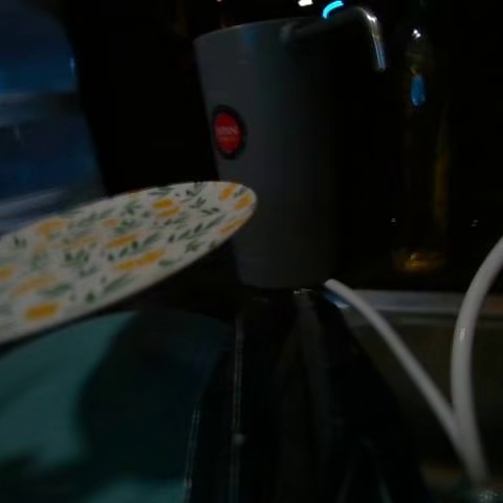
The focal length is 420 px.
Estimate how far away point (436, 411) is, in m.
0.343
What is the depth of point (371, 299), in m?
0.411
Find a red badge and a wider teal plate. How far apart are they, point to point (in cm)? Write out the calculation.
Red badge: at (226, 125), depth ≈ 36.8 cm
Wider teal plate: at (80, 416), depth ≈ 25.4 cm
Offset across the image ≈ 22.3 cm
Depth offset = 36.8 - 25.4 = 11.4 cm
Straight-line distance = √(offset across the image² + depth offset²) = √(22.3² + 11.4²) = 25.0 cm
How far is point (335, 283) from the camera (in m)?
0.416
